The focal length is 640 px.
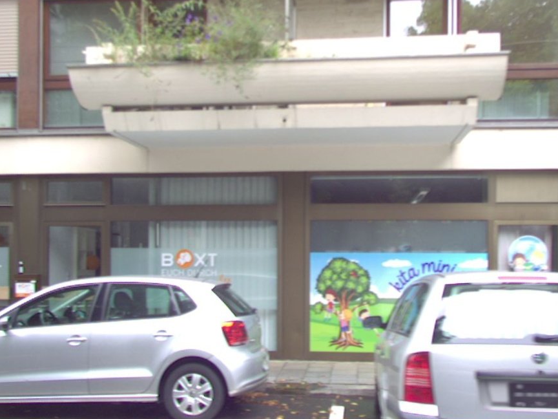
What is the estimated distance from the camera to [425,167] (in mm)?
9397

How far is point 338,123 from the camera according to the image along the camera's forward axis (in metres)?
8.24

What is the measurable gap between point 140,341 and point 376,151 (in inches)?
188

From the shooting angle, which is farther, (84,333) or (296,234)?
(296,234)

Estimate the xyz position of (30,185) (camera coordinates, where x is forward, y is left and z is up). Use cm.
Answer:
(1024, 388, 36)

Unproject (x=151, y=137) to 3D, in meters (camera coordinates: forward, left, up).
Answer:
(8.99, 1.74, 0.95)

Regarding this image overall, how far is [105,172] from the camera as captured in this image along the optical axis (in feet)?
32.9

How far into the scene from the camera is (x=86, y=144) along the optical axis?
10.1m

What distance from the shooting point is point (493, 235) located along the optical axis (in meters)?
9.29

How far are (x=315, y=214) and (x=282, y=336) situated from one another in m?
1.85

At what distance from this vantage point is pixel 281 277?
31.5 feet

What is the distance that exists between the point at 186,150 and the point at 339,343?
11.9 ft

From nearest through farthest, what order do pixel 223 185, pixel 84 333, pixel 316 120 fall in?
pixel 84 333 → pixel 316 120 → pixel 223 185

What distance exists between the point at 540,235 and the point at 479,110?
8.56ft

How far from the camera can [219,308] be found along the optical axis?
6327 mm

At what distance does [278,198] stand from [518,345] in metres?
5.89

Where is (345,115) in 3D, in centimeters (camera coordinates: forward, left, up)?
(819, -85, 114)

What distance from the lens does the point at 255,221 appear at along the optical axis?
385 inches

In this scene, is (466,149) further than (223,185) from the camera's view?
No

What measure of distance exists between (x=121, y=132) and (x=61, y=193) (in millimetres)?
2831

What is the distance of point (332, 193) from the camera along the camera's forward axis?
494 inches

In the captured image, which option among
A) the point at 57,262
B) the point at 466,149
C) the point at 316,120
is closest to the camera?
the point at 316,120
